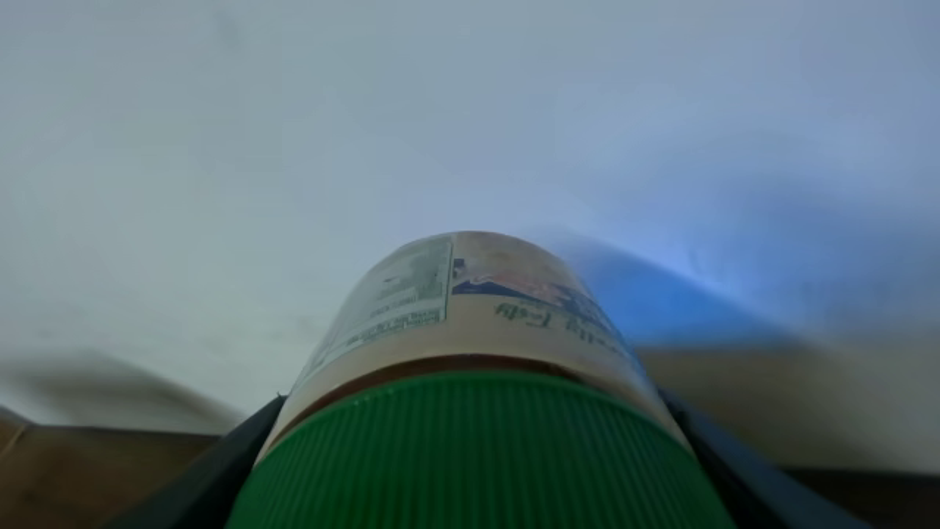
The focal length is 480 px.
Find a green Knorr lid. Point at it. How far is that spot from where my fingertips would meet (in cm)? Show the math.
Where the fingertips would meet: pixel (464, 437), depth ~ 9.5 cm
Green Knorr lid: pixel (464, 448), depth ~ 5.1 cm
Ahead = object depth - fingertip depth = 5.1 - 9.5 = -4.4 cm
Right of the fingertips ~ 0.0 cm
Down from the fingertips ~ -1.5 cm
Total distance = sqrt(ahead**2 + right**2 + down**2) = sqrt((-4.4)**2 + 0.0**2 + (-1.5)**2) = 4.6 cm
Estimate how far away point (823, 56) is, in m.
0.11
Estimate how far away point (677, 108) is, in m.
0.13
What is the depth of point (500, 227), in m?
0.18
